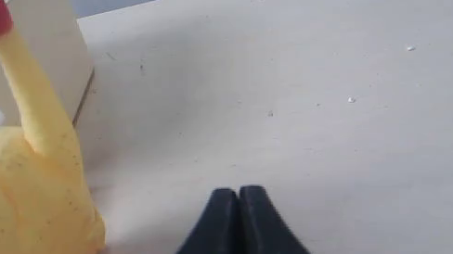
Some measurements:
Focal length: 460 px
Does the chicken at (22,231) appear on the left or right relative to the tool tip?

left

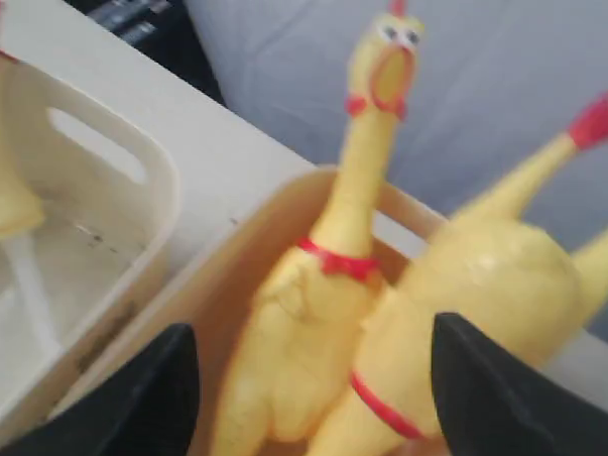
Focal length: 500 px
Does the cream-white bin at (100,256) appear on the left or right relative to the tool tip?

left

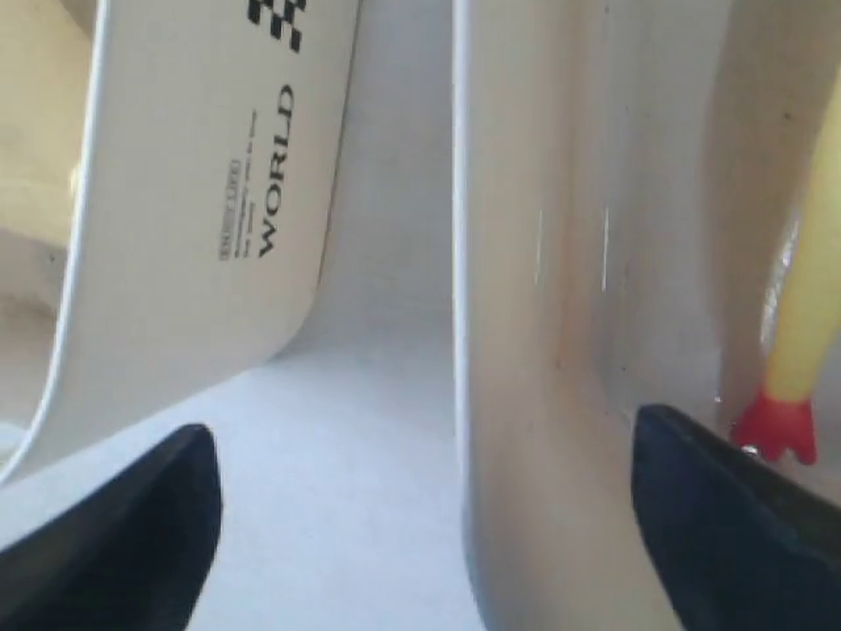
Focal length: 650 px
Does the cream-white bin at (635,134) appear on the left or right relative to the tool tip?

right

